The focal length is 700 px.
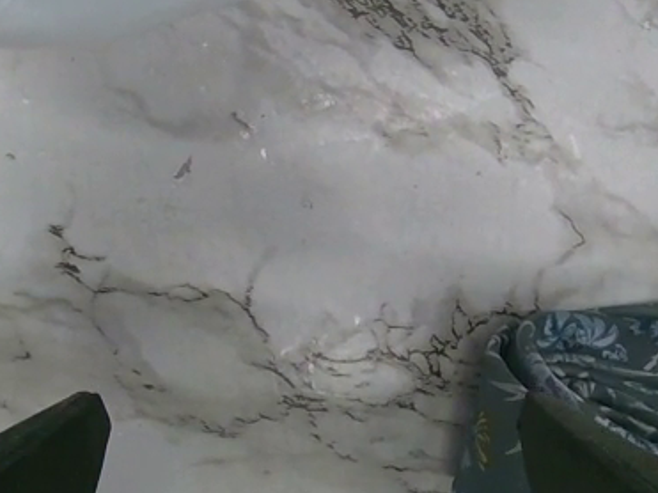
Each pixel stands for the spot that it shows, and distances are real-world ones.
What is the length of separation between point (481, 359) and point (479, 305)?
0.018 meters

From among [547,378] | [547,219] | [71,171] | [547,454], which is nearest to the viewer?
[547,454]

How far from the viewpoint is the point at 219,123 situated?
0.613 feet

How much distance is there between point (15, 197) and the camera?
176mm

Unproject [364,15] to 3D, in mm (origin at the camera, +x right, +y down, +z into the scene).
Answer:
(10, -61, 192)

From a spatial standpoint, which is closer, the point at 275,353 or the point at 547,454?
the point at 547,454

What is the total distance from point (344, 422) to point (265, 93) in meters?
0.101

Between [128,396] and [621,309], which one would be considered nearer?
[128,396]

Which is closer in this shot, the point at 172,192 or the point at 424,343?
the point at 172,192

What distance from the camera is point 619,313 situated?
9.01 inches

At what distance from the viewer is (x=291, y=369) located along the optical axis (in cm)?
20.6

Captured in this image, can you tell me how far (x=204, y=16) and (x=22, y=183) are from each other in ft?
0.202

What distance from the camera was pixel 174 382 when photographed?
19.6cm

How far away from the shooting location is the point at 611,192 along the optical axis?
0.225 meters

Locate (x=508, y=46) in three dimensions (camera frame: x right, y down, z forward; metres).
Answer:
(0.052, -0.057, 0.205)

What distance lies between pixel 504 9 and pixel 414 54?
0.030 metres

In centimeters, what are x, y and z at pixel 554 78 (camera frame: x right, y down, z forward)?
(6.7, -4.9, 21.1)

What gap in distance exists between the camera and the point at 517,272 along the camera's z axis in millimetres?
221

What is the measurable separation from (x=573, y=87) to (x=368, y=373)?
107 mm

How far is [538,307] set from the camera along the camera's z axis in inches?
8.89

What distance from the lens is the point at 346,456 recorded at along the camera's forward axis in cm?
21.7

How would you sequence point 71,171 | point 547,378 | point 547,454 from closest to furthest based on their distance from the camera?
point 547,454
point 71,171
point 547,378

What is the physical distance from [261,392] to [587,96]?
134 millimetres
